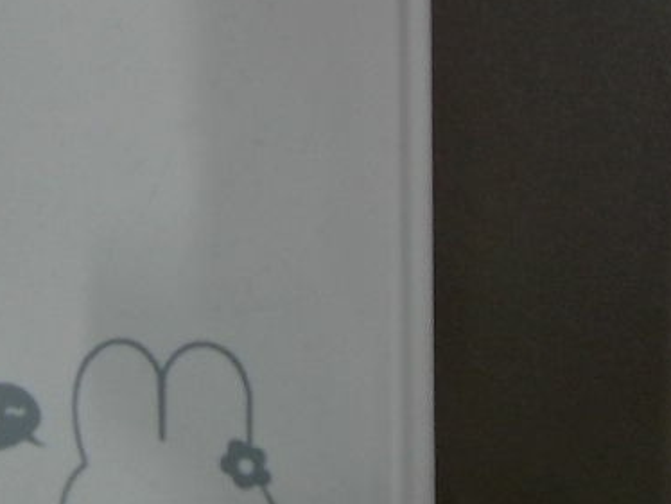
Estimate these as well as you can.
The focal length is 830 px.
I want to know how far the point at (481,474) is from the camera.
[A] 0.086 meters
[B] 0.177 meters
B

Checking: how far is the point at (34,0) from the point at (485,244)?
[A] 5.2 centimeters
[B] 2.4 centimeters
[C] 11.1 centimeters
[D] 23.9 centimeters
C

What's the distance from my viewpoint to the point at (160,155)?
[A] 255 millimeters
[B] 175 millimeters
B

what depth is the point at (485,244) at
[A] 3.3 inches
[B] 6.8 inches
B

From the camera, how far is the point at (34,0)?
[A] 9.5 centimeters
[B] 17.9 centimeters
B

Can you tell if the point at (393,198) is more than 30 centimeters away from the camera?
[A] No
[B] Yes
A

